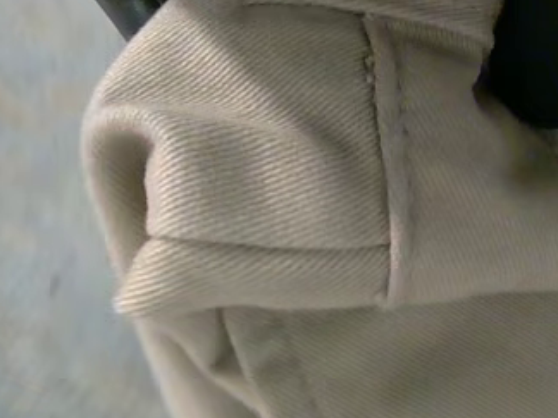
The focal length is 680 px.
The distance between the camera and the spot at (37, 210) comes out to 0.54 meters.
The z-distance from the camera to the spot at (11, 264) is 0.54 meters.
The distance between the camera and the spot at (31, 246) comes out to 0.54 meters.
